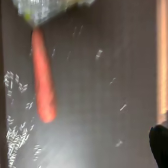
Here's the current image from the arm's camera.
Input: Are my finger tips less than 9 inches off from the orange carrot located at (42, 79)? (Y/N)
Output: Y
